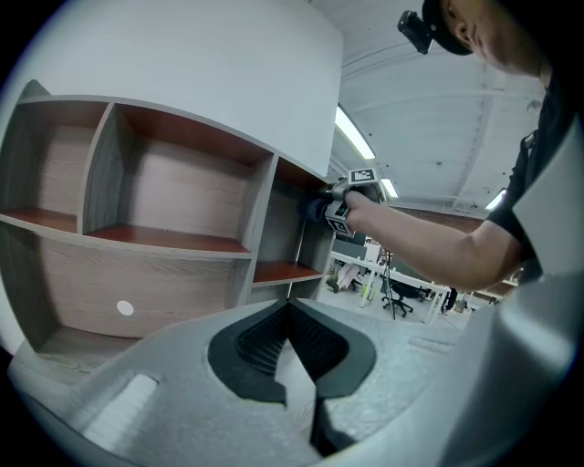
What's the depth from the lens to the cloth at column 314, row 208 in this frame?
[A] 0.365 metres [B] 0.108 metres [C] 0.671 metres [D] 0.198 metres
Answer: A
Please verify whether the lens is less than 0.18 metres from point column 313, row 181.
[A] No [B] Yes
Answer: A
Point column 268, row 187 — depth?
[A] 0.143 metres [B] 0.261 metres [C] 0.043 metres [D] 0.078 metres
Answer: B
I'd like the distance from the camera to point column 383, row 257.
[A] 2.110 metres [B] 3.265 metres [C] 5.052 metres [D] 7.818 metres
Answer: A
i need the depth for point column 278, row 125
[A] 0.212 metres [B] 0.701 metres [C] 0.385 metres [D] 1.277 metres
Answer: C
